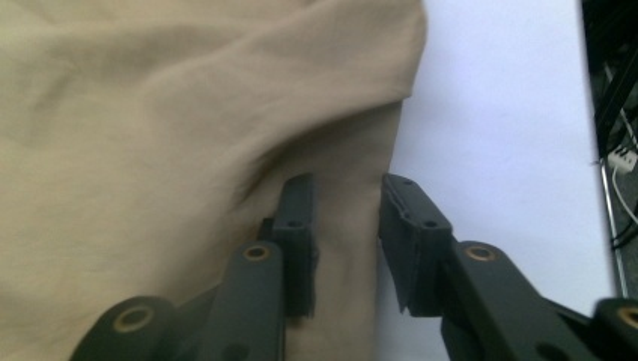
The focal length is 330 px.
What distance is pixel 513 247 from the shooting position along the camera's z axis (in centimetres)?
12.0

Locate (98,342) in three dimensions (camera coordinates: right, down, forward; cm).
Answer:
(-3.6, 2.7, 5.3)

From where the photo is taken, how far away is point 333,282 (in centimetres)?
9.1

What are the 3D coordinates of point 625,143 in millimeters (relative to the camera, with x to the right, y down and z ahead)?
(907, -108, 961)

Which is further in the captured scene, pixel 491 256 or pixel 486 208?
pixel 486 208

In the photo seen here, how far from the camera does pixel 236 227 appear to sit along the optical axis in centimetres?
9.7

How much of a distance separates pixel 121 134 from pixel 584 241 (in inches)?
7.11

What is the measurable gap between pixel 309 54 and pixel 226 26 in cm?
4.7

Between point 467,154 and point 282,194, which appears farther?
point 467,154

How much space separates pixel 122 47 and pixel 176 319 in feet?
0.411

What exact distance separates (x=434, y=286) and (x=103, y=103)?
0.458 ft

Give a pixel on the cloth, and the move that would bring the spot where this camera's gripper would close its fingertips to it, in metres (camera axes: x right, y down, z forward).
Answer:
(149, 113), offset (-0.074, -0.032, 0.014)

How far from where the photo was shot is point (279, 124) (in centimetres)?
10.8

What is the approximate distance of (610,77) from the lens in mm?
1029

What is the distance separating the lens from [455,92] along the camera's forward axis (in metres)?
0.150

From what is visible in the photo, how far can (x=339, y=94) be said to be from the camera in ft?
0.374

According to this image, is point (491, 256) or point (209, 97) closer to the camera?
point (491, 256)

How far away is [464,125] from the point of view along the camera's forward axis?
142 millimetres
